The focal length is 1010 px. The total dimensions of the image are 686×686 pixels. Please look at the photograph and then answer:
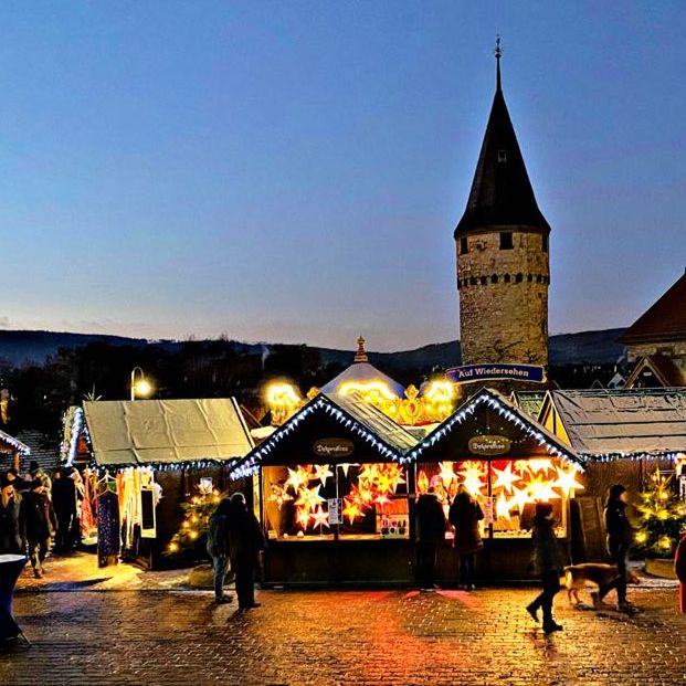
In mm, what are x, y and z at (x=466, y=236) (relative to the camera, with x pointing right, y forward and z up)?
(7148, 58406, 6127)

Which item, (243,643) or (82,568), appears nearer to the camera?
(243,643)

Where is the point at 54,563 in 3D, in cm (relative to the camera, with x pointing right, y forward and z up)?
(-521, 1827, -399)

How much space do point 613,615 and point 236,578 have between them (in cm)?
481

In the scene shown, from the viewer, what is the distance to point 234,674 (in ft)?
32.6

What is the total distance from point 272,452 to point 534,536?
4954 mm

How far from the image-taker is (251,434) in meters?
20.5

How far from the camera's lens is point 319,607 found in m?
13.4

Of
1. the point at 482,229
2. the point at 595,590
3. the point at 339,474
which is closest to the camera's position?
the point at 595,590

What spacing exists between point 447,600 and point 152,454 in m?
6.32

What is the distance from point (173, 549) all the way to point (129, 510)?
1.88m

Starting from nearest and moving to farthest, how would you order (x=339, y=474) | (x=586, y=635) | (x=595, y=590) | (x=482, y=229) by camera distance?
1. (x=586, y=635)
2. (x=595, y=590)
3. (x=339, y=474)
4. (x=482, y=229)

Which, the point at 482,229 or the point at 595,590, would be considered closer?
the point at 595,590

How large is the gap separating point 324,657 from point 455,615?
102 inches

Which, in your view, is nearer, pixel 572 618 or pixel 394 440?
pixel 572 618

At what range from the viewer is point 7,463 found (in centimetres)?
3325

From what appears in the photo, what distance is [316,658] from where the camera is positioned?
10.4 meters

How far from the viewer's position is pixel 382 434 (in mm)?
15445

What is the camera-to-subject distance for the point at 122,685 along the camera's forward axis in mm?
9664

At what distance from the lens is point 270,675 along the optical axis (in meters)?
9.82

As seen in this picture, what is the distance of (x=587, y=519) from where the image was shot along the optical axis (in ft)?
50.4

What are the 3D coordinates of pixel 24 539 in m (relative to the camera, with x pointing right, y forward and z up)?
(-5.10, 16.20, -3.15)

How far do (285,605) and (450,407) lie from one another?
11203mm
